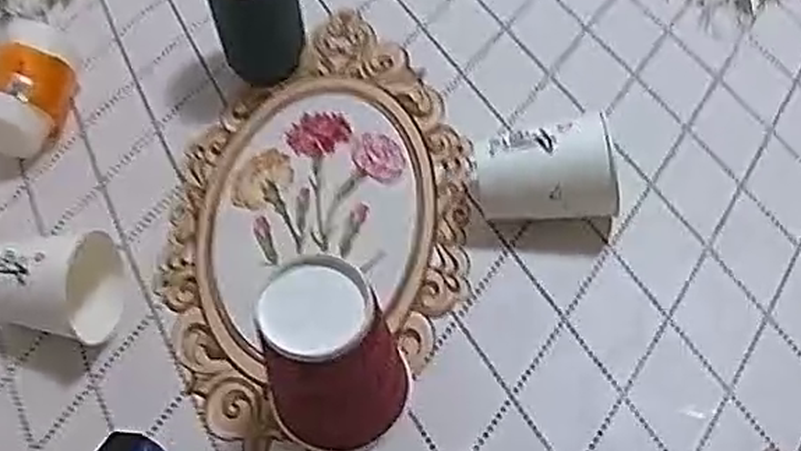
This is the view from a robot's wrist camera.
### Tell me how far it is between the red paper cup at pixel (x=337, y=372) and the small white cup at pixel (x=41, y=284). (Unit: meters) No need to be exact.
Straight line: 0.22 metres.

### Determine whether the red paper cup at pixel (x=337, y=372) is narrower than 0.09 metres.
yes

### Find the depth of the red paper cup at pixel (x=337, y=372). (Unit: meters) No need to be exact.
Close to 0.43 metres.

